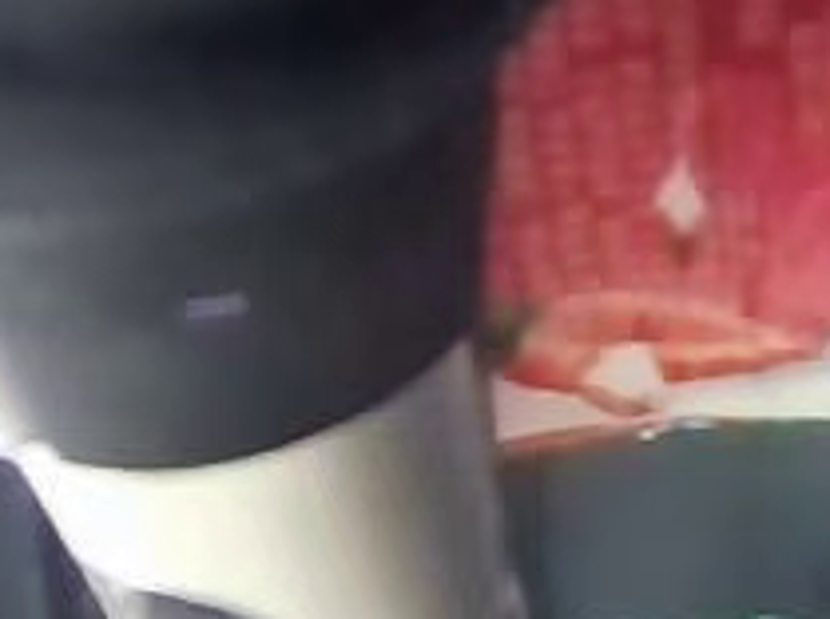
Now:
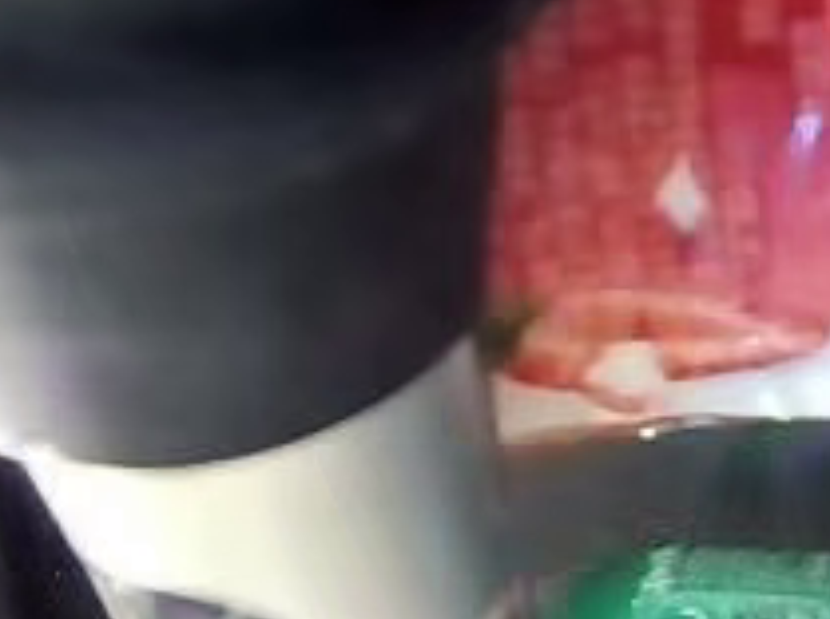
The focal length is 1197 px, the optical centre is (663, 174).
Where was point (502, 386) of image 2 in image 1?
on the gripper
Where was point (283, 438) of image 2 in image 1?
on the gripper
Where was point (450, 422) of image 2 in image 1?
on the gripper
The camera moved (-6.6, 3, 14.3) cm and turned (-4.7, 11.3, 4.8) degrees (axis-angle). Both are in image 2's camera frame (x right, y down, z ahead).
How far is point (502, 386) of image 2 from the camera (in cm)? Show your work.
Match in image 1: it moves with the camera, so can't triangulate
Estimated depth ≈ 9.8 cm
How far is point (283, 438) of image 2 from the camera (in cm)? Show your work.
Match in image 1: it moves with the camera, so can't triangulate
Estimated depth ≈ 7.8 cm
